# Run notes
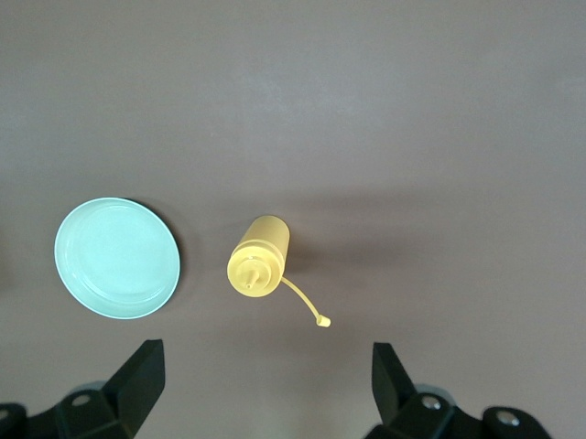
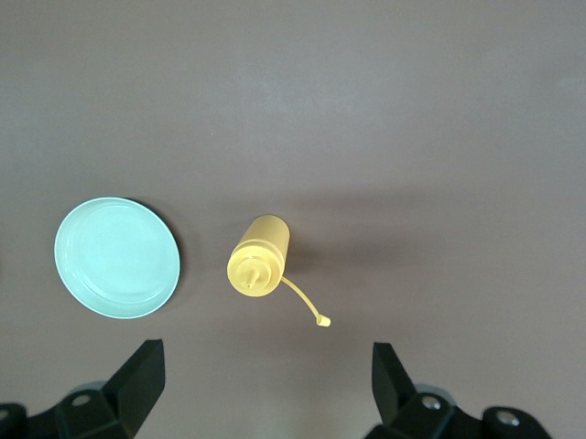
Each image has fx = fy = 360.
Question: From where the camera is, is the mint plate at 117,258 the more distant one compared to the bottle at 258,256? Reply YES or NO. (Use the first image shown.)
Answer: YES

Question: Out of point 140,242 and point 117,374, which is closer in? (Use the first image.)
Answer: Point 117,374

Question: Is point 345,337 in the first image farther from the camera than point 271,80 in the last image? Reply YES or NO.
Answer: YES

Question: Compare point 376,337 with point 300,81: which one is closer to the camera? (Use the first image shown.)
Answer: Point 300,81

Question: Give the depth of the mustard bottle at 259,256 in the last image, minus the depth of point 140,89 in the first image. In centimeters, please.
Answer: -12.7 centimeters

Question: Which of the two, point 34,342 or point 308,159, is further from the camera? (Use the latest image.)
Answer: Point 34,342

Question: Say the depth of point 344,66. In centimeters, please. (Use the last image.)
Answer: 49.8 centimeters

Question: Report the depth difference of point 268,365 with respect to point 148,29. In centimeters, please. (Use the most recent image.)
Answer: 11.1 centimeters

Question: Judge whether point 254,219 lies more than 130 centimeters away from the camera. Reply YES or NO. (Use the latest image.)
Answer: NO

